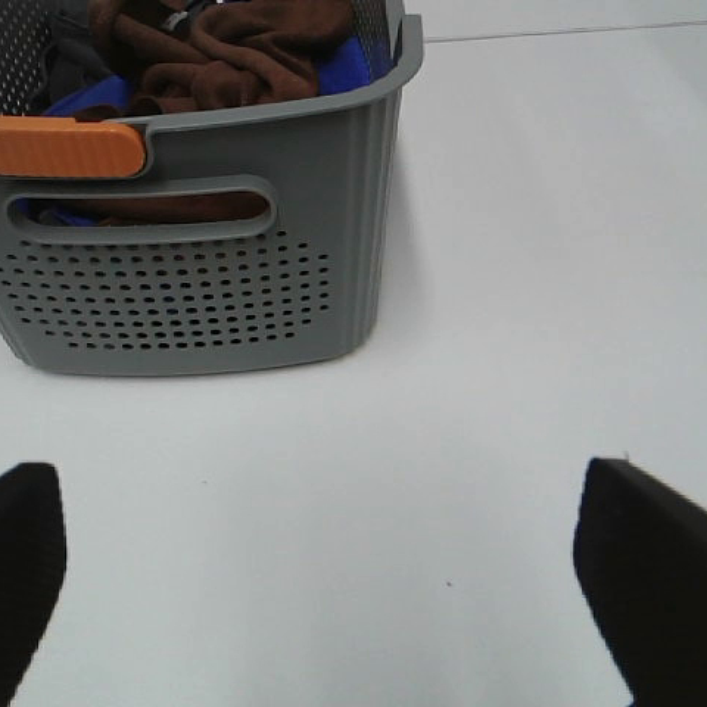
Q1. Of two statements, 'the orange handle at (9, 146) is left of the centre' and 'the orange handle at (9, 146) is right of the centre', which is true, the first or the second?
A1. the first

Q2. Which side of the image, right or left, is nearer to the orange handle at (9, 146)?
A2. left

